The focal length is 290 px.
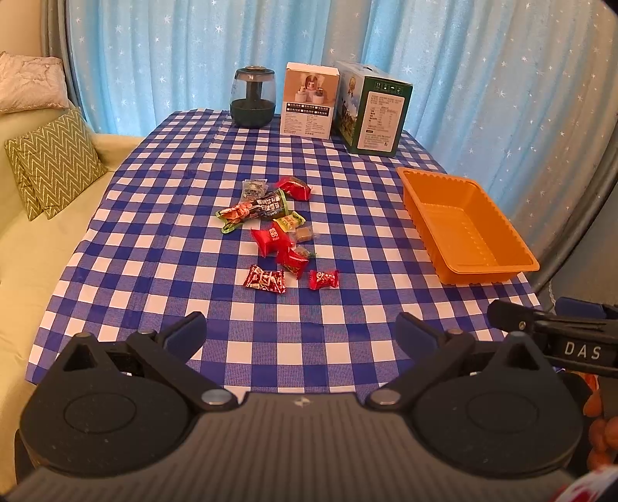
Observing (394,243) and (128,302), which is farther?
(394,243)

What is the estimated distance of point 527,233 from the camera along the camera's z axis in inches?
41.76

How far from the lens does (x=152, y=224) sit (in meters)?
0.425

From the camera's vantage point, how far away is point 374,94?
576mm

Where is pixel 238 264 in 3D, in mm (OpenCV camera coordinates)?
(-86, 27, 393)

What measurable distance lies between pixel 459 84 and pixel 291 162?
70.2 cm

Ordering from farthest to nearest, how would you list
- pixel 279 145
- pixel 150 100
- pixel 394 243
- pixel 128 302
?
pixel 150 100
pixel 279 145
pixel 394 243
pixel 128 302

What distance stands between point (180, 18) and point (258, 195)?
89.6 centimetres

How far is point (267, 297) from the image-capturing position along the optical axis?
0.360 meters

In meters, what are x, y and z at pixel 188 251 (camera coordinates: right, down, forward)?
(-0.163, 0.010, 0.398)

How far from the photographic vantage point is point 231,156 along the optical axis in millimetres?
602

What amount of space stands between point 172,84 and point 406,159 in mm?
934

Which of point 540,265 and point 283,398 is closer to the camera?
point 283,398

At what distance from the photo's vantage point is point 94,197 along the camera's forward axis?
0.961m

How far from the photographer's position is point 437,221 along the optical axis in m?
0.526

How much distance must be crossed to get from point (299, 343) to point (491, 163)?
1024 mm

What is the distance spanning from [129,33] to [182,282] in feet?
3.927

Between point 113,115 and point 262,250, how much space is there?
1274 millimetres

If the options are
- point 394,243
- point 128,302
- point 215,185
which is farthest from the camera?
point 215,185

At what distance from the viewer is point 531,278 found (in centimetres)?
113.1

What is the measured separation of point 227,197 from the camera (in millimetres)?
499

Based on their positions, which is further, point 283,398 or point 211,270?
point 211,270

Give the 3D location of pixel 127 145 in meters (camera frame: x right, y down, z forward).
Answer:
(-0.764, -0.437, 1.050)
